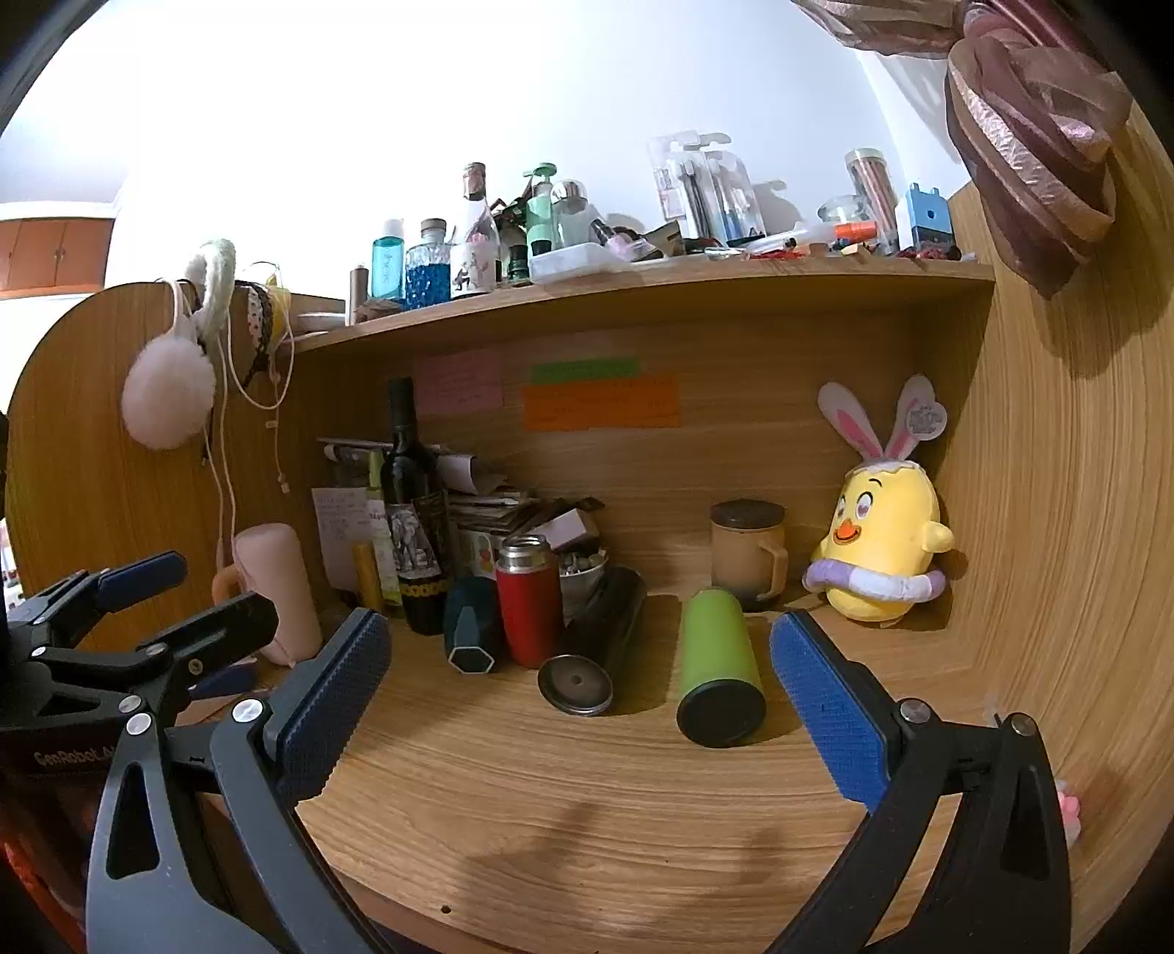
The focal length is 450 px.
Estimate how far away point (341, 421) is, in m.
0.593
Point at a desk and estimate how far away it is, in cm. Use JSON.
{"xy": [587, 821], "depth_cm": 23.3}
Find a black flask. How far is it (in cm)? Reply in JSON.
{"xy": [599, 652], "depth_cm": 35.5}
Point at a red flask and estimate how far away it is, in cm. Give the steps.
Position in the image: (529, 601)
Opposite edges: (499, 605), (561, 598)
Apparent span = √((561 - 499)² + (605 - 598)²) = 62 px
Actual span ≈ 6.0 cm
Depth = focal length × actual span / apparent span = 450 × 6.0 / 62 = 43.5 cm
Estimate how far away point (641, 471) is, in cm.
58.7
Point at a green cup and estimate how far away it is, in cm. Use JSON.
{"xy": [715, 668], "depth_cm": 29.6}
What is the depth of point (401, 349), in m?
0.558
